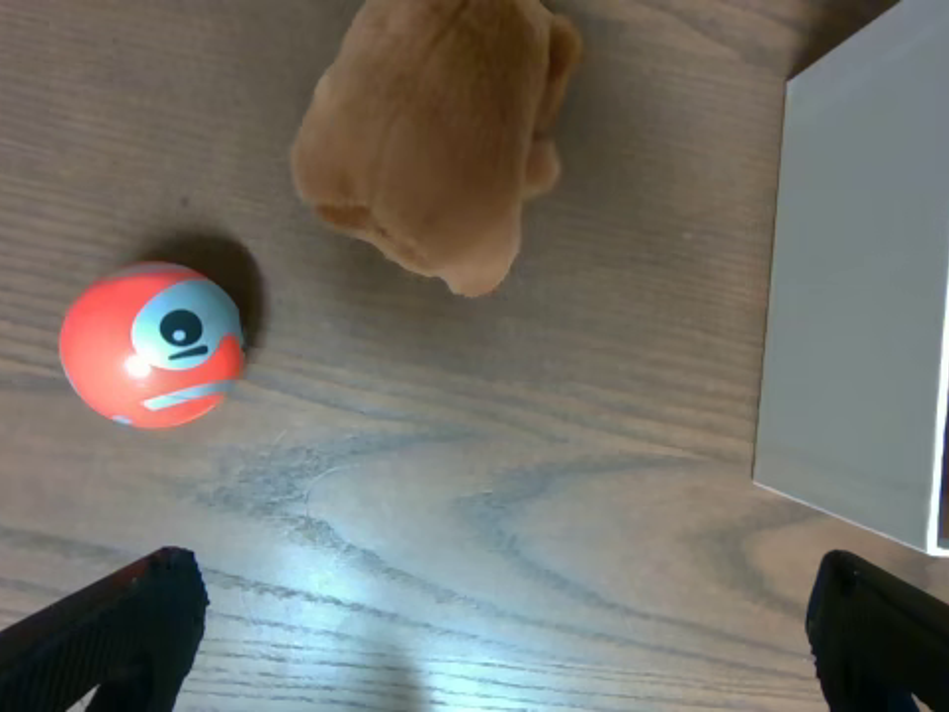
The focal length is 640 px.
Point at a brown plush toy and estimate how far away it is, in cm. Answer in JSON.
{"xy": [424, 155], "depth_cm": 20.0}
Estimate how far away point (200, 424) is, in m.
0.26
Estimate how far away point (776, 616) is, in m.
0.30
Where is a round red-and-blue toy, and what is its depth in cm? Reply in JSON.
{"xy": [151, 345], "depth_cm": 20.7}
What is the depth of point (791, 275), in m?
0.27
